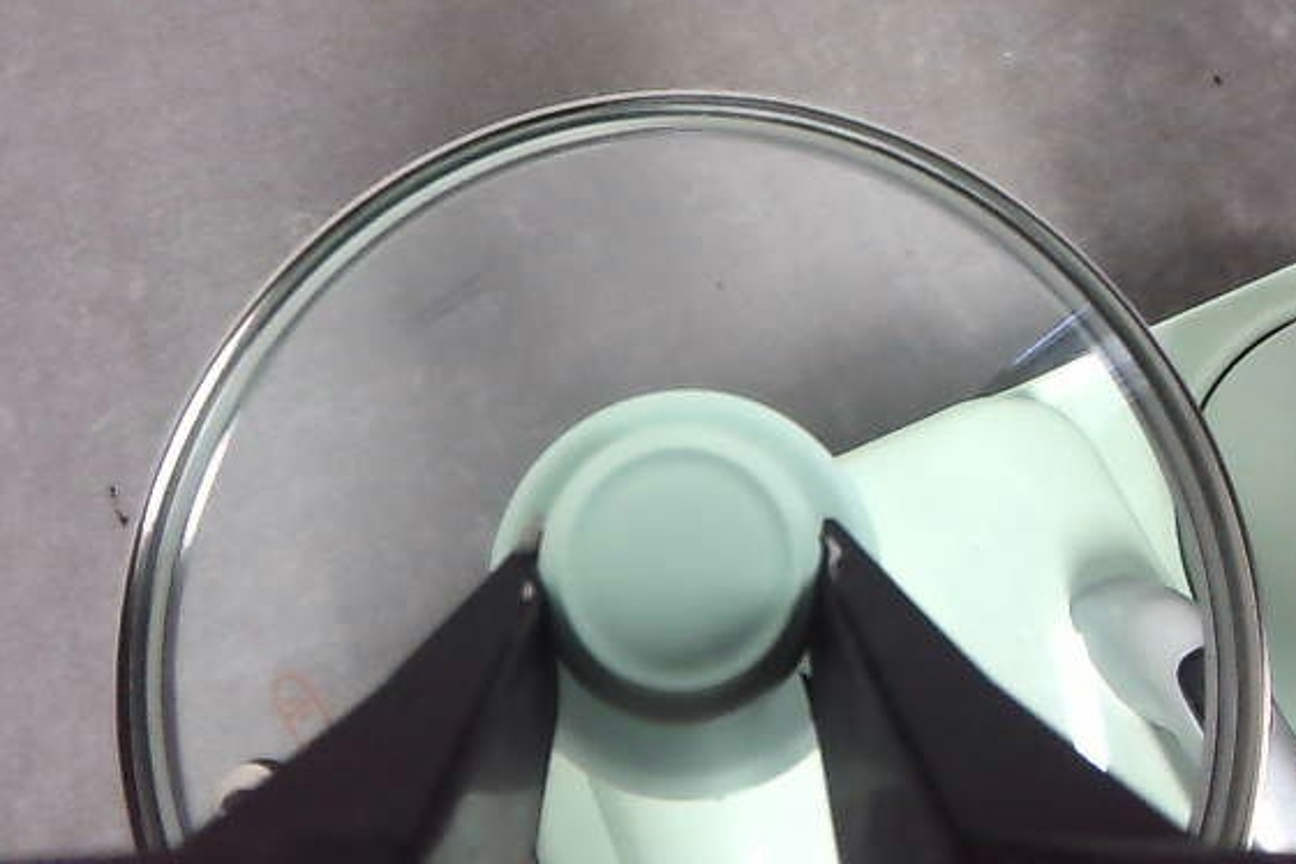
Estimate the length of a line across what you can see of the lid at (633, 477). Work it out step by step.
Real size ≈ 15.1 cm
Edges: (158, 477), (1223, 477)
Apparent size = 1223 - 158 = 1065 px
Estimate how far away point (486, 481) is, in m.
0.382
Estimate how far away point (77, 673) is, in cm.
36.1
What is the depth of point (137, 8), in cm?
43.6
